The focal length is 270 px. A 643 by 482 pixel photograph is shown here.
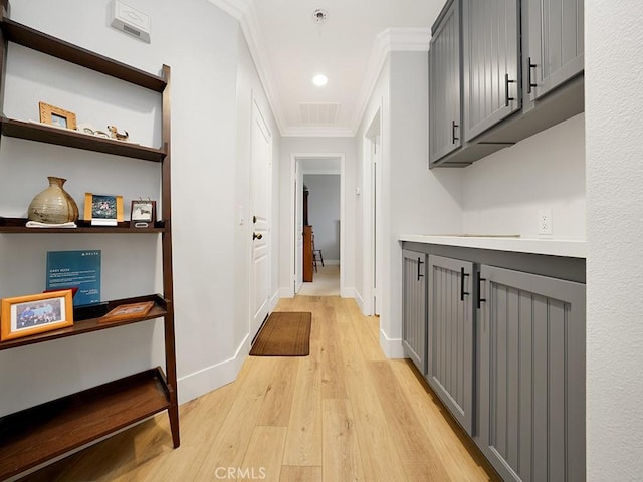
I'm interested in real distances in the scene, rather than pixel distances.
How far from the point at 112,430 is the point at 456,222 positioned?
2278 mm

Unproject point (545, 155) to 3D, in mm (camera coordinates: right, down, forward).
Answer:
(1110, -427, 1363)

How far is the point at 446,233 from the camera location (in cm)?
209

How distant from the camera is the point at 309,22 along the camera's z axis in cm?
203

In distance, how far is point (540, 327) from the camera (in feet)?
2.61

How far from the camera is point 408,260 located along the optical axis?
1942 millimetres

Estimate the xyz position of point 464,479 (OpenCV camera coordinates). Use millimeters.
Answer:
(552, 919, 1058)

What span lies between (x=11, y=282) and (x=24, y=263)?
0.08 meters

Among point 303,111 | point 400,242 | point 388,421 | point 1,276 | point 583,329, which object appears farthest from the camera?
point 303,111

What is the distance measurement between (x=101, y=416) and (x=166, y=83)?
1.48m

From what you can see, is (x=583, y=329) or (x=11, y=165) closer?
(x=583, y=329)

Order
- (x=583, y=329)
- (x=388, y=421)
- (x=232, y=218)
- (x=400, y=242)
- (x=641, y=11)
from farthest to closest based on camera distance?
(x=400, y=242), (x=232, y=218), (x=388, y=421), (x=583, y=329), (x=641, y=11)

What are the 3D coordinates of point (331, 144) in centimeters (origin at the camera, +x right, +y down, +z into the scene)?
(14, -141, 400)

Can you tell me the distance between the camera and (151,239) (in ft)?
4.62

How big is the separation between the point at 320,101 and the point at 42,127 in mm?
2717

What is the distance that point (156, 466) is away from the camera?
112 centimetres

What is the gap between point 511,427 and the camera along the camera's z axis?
903mm

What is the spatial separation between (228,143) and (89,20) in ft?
2.54

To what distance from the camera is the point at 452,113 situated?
1.74 metres

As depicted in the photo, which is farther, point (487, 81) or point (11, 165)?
point (487, 81)

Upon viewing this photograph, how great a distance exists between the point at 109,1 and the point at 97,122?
1.88ft

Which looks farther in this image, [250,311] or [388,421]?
[250,311]

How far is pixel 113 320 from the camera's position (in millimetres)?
1097
